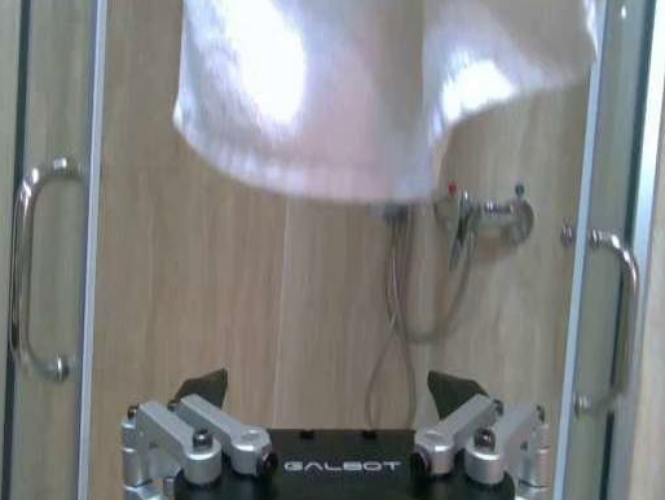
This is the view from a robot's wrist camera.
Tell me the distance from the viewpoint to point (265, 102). 254 mm.
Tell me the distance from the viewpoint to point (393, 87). 263 mm.
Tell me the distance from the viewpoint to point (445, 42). 235 mm.
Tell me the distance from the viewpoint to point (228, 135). 264 mm.
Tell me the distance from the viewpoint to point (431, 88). 241 mm.
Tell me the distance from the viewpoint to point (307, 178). 266 mm.
